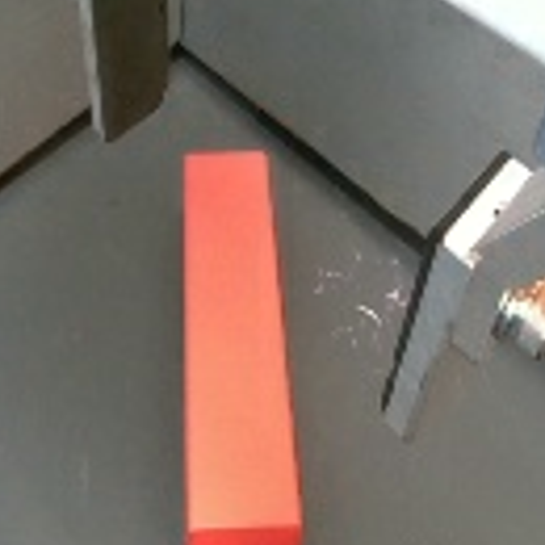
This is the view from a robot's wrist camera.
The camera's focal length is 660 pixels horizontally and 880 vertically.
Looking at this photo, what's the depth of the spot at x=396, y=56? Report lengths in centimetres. 34.1 cm
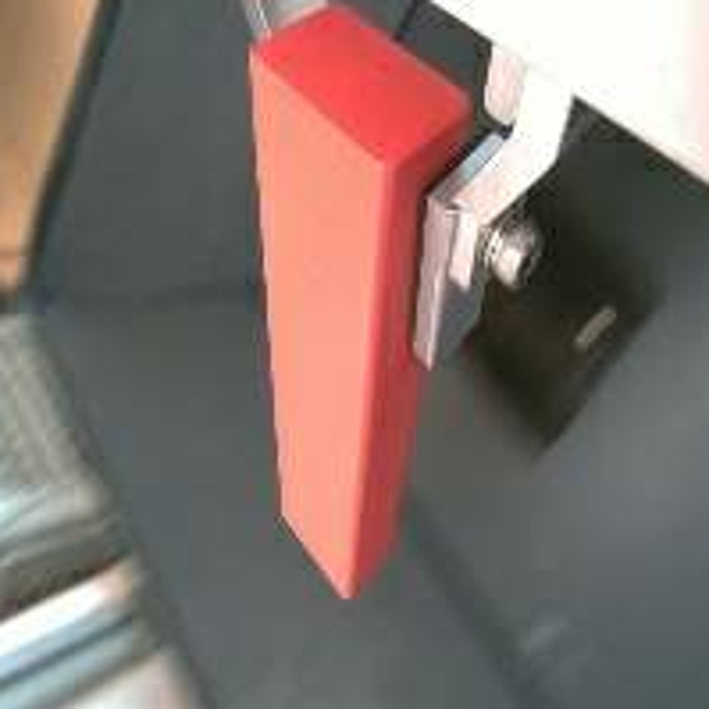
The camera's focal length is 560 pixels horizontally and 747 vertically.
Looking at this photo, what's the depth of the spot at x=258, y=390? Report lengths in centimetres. 53.4 cm
